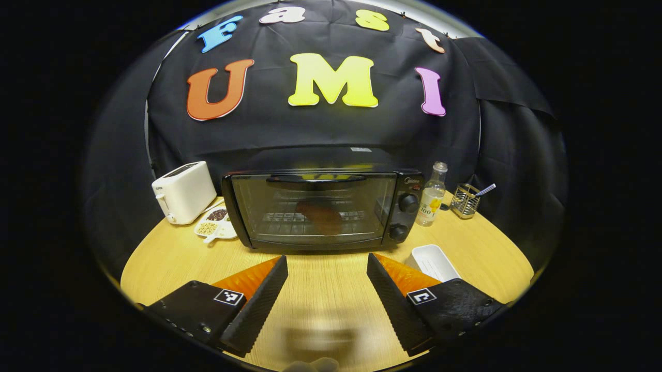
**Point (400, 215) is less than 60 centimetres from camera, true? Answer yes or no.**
yes

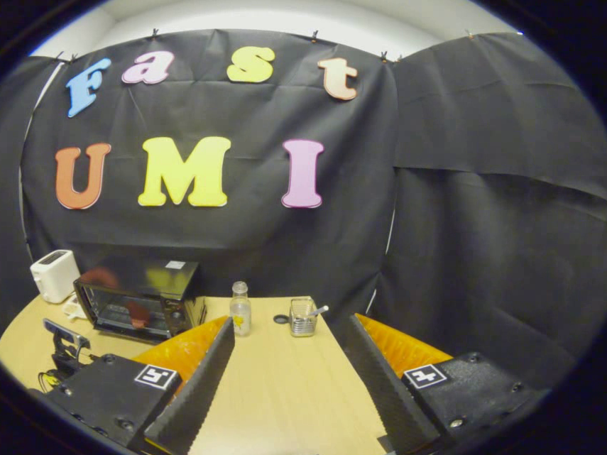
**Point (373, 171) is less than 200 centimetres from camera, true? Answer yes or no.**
yes

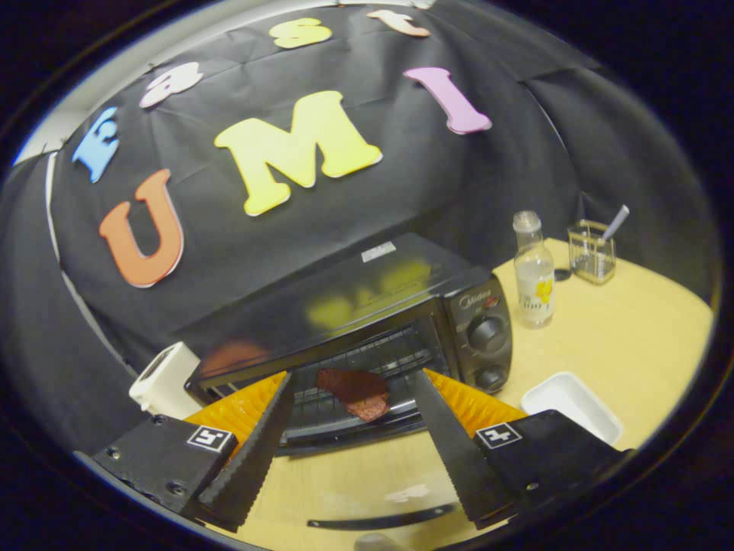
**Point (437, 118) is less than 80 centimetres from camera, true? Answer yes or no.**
yes

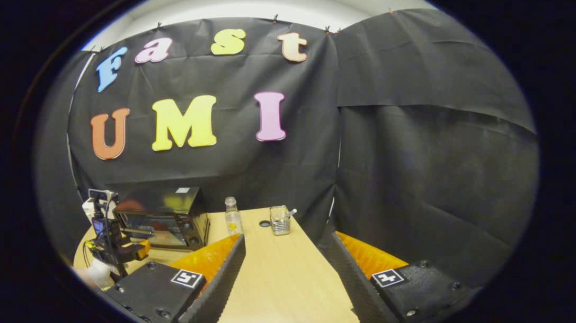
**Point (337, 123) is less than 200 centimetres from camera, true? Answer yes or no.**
yes

